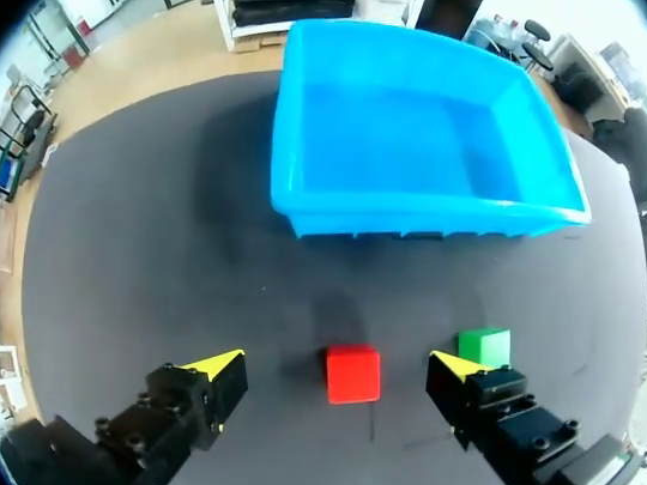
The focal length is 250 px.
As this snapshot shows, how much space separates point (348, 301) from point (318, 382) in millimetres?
60

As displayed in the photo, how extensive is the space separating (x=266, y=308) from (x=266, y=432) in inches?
3.66

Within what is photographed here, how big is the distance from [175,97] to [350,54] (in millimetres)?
191

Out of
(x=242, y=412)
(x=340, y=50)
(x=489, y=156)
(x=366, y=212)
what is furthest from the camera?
(x=489, y=156)

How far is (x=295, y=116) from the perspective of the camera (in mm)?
115

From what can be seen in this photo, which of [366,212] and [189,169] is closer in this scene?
[366,212]

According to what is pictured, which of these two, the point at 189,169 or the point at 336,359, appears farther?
the point at 189,169

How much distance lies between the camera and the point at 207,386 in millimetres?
69

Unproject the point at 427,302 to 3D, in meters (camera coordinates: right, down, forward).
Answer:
(0.073, 0.041, 0.163)

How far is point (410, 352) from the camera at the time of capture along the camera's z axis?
0.506 feet

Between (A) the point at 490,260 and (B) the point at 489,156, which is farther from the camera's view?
(B) the point at 489,156

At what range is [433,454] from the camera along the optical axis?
0.13 meters

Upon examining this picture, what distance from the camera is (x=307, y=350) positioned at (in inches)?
6.10

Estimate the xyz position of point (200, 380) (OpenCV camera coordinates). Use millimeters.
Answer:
(-41, 44, 67)

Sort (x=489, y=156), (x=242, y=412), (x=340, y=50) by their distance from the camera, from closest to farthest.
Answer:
(x=242, y=412), (x=340, y=50), (x=489, y=156)

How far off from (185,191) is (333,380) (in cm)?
17.8

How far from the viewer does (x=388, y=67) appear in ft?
0.59

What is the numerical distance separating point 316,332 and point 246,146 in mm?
155

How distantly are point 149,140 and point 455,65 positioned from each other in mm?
303

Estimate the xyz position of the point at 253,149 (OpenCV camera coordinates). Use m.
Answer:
(-0.058, -0.077, 0.192)

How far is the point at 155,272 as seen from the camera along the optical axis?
0.17 m

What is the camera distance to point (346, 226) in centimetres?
15.2

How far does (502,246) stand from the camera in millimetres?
174
